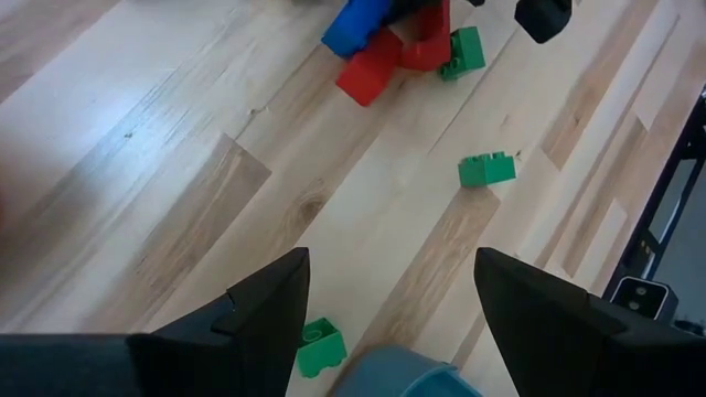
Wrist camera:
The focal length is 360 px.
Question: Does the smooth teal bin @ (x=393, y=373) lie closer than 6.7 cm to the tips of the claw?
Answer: no

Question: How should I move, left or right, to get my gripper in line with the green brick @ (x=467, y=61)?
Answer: Looks like right.

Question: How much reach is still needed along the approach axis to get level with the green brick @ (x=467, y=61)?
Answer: About 19.7 cm along the axis.

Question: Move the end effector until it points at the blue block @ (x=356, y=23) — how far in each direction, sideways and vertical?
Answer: Approximately 1.0 cm to the left and 8.5 cm up.

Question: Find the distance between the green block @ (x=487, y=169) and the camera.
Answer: Around 28.4 cm.

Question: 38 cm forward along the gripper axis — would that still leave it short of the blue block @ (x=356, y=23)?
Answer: no

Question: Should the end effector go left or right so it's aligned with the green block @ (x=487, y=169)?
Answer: Right, I think.

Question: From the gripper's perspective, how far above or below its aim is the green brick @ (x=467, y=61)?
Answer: Roughly 6.4 cm up.

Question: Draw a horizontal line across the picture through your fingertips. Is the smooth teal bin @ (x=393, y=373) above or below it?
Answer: The smooth teal bin @ (x=393, y=373) appears below the fingertips in the picture.

